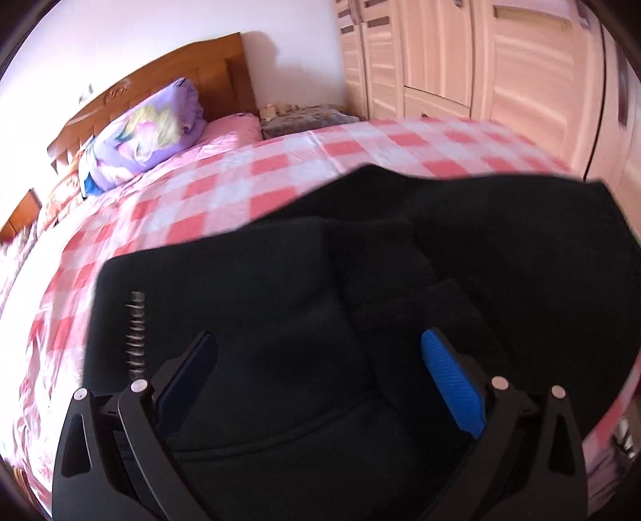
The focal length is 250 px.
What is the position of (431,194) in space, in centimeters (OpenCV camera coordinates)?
(10.7, -6.7, 21.2)

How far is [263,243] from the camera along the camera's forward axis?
15.9 centimetres

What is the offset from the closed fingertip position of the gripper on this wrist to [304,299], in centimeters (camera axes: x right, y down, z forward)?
(-0.8, -1.5, 0.8)

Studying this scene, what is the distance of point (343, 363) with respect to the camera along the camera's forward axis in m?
0.12

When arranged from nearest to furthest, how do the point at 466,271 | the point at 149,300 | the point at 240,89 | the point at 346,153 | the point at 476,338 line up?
the point at 476,338 → the point at 149,300 → the point at 466,271 → the point at 346,153 → the point at 240,89

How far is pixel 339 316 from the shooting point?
13.4 centimetres

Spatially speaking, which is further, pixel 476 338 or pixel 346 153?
pixel 346 153

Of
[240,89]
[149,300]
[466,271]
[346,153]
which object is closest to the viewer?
[149,300]

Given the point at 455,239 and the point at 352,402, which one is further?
the point at 455,239

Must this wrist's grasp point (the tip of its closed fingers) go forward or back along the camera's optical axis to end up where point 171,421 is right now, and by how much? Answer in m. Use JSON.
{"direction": "back", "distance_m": 0.073}

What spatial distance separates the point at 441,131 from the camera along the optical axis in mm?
374

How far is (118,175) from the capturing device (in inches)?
32.08

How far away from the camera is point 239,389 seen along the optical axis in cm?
11.3

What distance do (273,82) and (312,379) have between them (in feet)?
5.74

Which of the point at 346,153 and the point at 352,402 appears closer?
the point at 352,402

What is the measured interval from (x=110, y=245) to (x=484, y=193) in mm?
518

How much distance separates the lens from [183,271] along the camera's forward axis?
0.15 m

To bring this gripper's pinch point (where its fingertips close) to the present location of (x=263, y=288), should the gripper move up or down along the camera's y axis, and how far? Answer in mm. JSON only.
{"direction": "up", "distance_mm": 21}

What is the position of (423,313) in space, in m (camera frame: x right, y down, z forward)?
(0.059, 0.028, 0.128)

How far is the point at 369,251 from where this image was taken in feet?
0.51

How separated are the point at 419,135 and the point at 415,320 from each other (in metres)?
0.37

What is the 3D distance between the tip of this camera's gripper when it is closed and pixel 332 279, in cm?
3.1

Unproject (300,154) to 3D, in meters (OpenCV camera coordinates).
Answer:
(-0.028, -0.168, 0.353)

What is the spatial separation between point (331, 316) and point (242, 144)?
2.960 ft

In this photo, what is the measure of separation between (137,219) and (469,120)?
0.71 meters

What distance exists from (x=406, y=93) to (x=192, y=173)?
0.91 metres

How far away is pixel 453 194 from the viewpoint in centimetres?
20.6
